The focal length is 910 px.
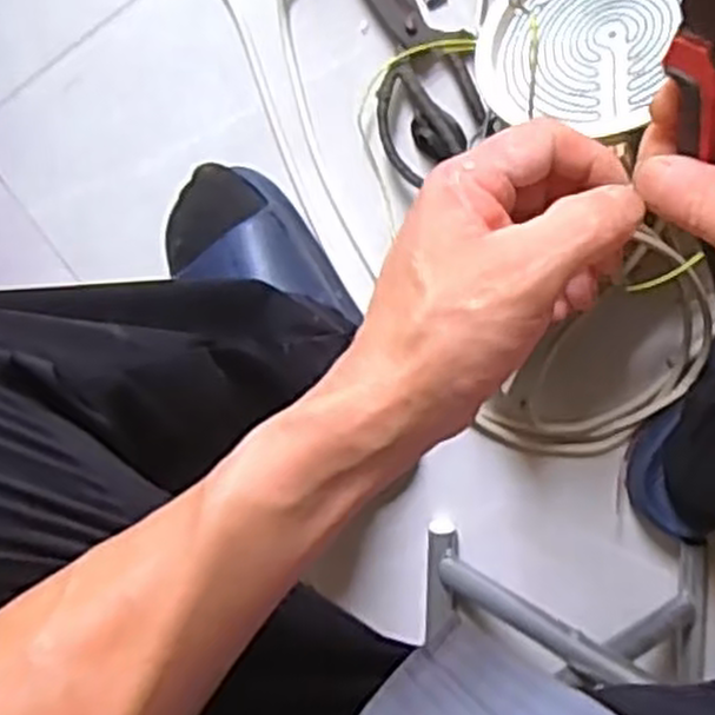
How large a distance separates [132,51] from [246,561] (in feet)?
1.818

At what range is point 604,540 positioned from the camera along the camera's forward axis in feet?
2.557

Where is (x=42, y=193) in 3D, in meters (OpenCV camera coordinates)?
(-0.257, -0.144, 0.788)

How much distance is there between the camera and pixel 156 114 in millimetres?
761

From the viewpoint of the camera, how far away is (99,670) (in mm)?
322

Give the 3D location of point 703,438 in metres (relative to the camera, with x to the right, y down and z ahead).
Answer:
(0.254, 0.056, 0.652)

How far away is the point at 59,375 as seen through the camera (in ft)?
1.344

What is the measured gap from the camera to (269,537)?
1.067 feet

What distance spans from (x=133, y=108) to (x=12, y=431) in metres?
0.460

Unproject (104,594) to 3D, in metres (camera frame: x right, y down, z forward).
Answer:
(-0.078, 0.072, 0.328)

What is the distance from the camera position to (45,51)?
0.761 meters

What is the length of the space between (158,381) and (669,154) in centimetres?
27.8

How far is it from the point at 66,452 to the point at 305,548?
114 millimetres

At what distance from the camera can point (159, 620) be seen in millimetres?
321

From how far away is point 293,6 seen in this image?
2.332 ft

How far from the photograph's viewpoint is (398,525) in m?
0.803
